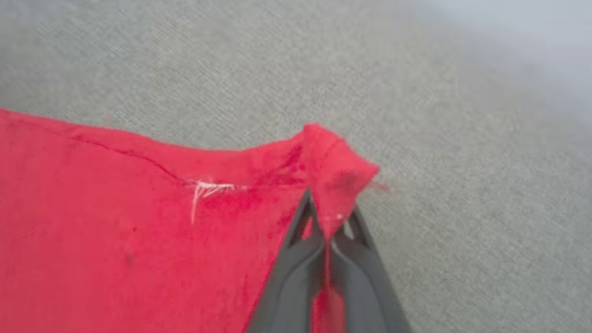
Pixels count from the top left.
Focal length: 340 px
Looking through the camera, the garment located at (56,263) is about 167 mm away.
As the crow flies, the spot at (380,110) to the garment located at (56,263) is 202 mm.
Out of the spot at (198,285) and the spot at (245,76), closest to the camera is the spot at (198,285).
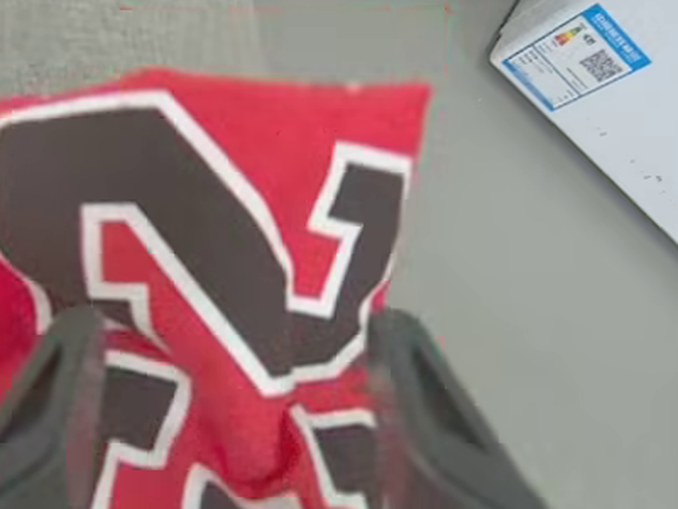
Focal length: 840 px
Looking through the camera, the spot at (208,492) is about 124 mm away.
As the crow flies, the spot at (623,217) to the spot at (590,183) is 49 mm.
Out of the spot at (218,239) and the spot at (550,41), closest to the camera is the spot at (218,239).
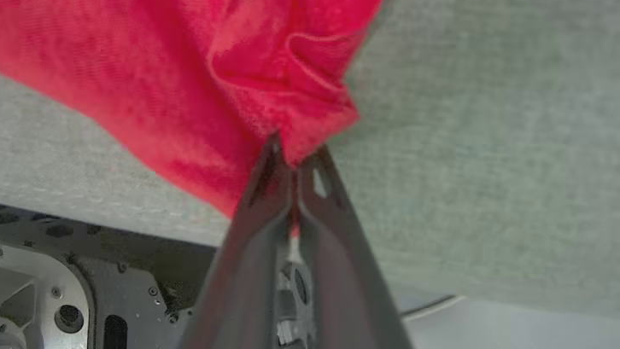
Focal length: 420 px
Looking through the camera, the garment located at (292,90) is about 89 mm away.
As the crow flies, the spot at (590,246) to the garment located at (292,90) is 76 mm.
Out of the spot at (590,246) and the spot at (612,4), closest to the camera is the spot at (612,4).
